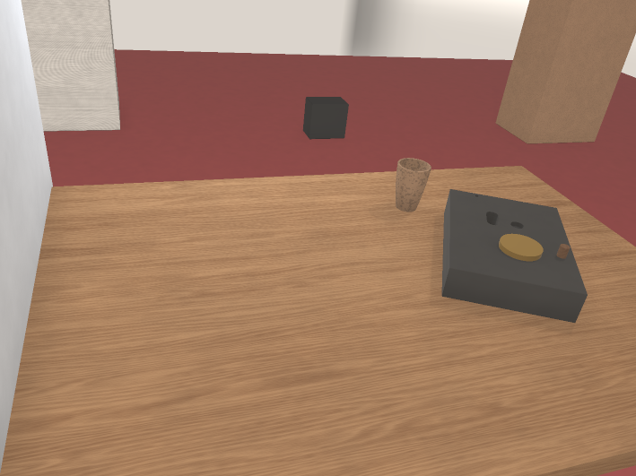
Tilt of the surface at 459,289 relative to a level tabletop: 90 degrees
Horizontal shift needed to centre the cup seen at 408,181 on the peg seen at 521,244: 8.0 inches
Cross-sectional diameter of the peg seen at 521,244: 2.1 inches
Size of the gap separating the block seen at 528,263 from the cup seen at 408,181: 1.4 inches
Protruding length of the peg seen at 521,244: 0.3 inches
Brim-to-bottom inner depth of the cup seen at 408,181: 2.5 inches
